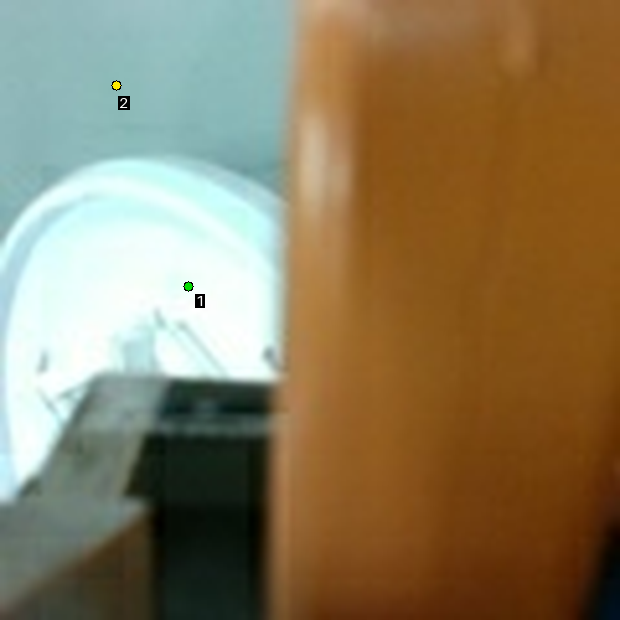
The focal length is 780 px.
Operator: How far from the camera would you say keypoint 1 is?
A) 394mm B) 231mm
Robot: B
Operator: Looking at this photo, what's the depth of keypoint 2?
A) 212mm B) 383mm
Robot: B
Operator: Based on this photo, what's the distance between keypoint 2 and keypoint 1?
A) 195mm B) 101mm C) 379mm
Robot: A
